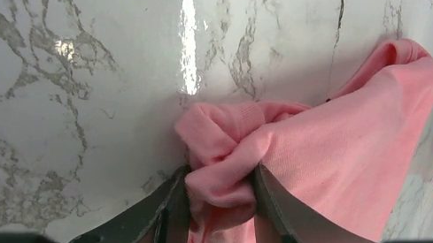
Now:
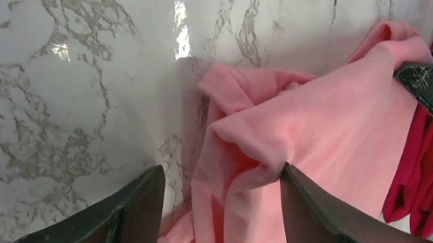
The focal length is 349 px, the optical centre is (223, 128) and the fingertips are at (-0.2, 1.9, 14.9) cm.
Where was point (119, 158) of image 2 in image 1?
[98, 199]
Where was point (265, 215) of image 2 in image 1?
out of view
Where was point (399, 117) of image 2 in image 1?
[405, 142]
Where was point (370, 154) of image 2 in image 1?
[370, 181]
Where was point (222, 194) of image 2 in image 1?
[202, 239]
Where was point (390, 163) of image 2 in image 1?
[393, 187]
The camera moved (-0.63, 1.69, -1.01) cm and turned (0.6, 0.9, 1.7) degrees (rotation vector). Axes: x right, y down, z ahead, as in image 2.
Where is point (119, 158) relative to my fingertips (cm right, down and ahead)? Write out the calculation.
In image 1: (98, 199)
Lens distortion: small
Without the rotation = (98, 199) rotated by (-0.6, -0.9, -1.7) degrees = (94, 207)
Disparity in y = 207 - 158 = 49 px
Pixels from centre = 207 - 128 = 79 px
Depth = (focal length * move down - pixels from centre * move ahead) / disparity = (349 * 1.69 - 79 * (-1.01)) / 49 = (589.81 - (-79.79)) / 49 = 669.6 / 49 = 13.7 cm
Right of the camera = (x - centre x) * depth / focal length = (119 - 223) * 13.7 / 349 = -4.1 cm
Down from the camera = (y - centre y) * depth / focal length = (158 - 128) * 13.7 / 349 = 1.2 cm
Offset = (right, down, depth) - fingertips = (-4.1, 1.2, 13.7) - (-0.2, 1.9, 14.9) = (-3.9, -0.7, -1.2) cm
Is that point where the fingertips would close? maybe
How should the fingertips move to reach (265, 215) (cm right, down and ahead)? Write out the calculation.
In image 1: out of view, so can't triangulate
Depth ~ 16.2 cm
Right of the camera = (x - centre x) * depth / focal length = (265 - 223) * 16.2 / 349 = 1.9 cm
Down from the camera = (y - centre y) * depth / focal length = (215 - 128) * 16.2 / 349 = 4.0 cm
Offset = (right, down, depth) - fingertips = (1.9, 4.0, 16.2) - (-0.2, 1.9, 14.9) = (2.1, 2.1, 1.3) cm
Is that point where the fingertips would close? no
